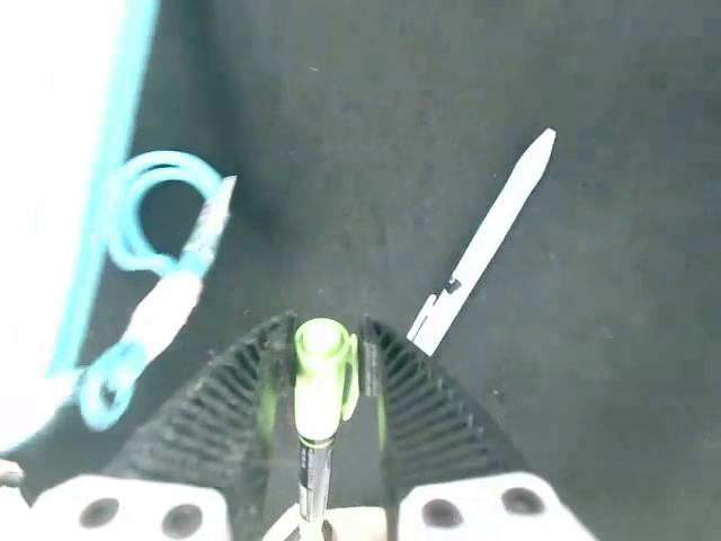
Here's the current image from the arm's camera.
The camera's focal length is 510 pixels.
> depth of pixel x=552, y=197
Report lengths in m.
About 0.233 metres from the camera.
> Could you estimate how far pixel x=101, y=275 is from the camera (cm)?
Depth: 25.5 centimetres.
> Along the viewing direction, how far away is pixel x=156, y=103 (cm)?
It's 22.8 centimetres away.
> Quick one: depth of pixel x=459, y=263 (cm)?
Maybe 24.4 centimetres.
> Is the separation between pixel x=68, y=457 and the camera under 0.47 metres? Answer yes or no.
yes
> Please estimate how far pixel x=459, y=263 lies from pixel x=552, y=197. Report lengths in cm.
They're about 5.1 centimetres apart.
